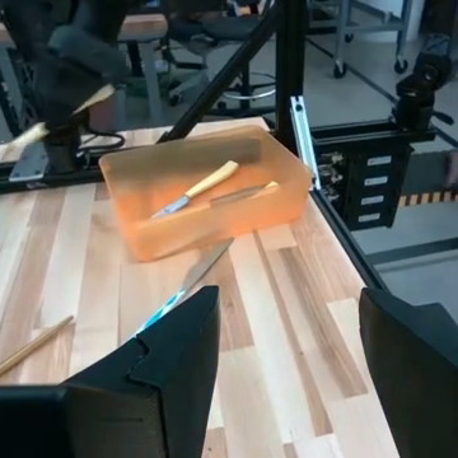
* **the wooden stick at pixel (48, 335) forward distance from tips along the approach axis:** 26 cm
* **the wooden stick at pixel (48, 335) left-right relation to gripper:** left
